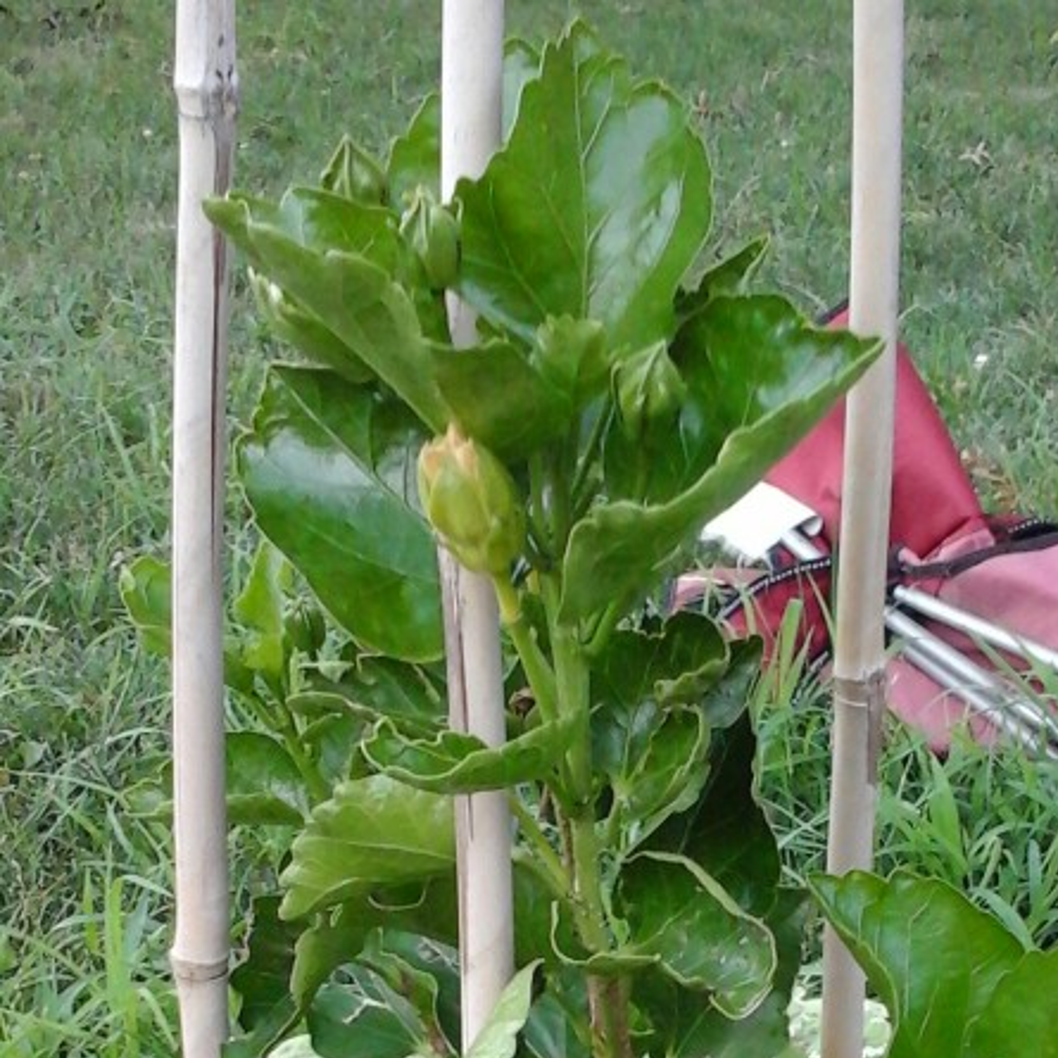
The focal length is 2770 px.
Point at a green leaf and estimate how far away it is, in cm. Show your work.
Pixel: (586, 203)
Edges: (531, 338), (619, 60)
Span in the image = √((619 − 531)² + (338 − 60)²) = 292 px
Real span ≈ 9.4 cm
Distance = focal length × real span / span in the image = 2770 × 9.4 / 292 = 89.2 cm
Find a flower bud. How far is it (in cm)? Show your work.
Pixel: (471, 502)
Edges: (441, 438), (507, 576)
Span in the image = √((507 − 441)² + (576 − 438)²) = 153 px
Real span ≈ 4.8 cm
Distance = focal length × real span / span in the image = 2770 × 4.8 / 153 = 86.9 cm
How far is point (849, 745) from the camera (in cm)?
112.9
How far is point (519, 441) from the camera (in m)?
0.869
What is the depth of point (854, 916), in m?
0.982
